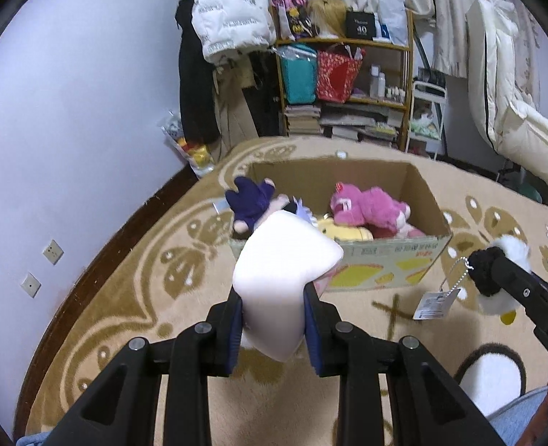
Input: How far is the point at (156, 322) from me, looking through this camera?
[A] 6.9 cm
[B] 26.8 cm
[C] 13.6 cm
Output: B
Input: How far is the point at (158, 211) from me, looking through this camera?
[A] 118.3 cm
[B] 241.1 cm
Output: A
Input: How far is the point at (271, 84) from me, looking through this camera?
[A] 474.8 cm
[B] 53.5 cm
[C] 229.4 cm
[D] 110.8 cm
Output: D
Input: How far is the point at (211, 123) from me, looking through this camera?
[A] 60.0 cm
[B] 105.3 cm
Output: B
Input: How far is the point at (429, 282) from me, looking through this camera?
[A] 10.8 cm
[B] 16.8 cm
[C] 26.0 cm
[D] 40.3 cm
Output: C
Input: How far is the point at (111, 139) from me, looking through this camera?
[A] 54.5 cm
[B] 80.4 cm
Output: B
